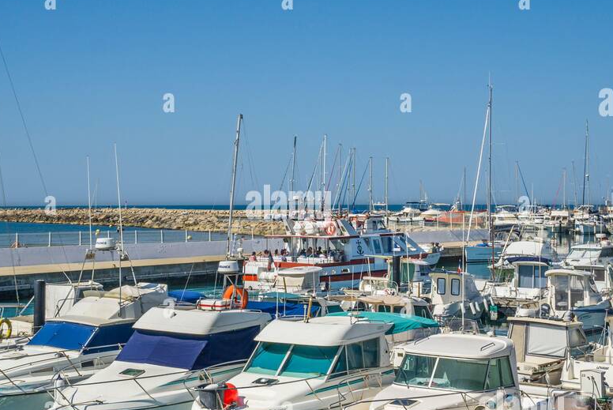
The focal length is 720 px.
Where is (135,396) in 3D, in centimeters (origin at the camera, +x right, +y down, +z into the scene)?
(-312, 349, 1298)

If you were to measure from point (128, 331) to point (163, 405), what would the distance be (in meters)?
3.82

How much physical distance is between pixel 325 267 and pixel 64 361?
1835 cm

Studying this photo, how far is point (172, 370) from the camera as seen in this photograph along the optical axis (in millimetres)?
13960

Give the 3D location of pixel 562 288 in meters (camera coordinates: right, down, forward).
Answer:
(8.84, 2.90, 25.13)

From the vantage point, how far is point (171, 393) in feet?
43.3

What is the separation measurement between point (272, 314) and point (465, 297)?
33.6ft

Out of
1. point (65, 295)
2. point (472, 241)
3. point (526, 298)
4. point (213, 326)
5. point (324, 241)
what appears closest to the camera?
point (213, 326)

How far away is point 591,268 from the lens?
29.6 meters

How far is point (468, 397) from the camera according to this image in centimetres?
1176

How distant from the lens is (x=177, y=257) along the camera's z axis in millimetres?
45290

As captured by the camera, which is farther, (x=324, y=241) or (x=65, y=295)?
(x=324, y=241)

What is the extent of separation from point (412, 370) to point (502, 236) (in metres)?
65.2

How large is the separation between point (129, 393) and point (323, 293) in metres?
16.0

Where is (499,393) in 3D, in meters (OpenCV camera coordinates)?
(3.21, 3.14, 11.98)

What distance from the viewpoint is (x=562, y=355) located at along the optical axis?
15511mm

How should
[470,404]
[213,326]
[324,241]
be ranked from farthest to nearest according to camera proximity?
[324,241] > [213,326] > [470,404]

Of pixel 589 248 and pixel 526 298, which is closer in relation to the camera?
pixel 526 298

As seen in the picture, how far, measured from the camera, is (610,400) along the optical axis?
13.1 m

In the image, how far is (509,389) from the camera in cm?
1225

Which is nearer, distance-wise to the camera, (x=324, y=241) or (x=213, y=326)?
(x=213, y=326)

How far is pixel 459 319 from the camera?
23.3 m

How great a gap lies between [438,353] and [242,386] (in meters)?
3.50
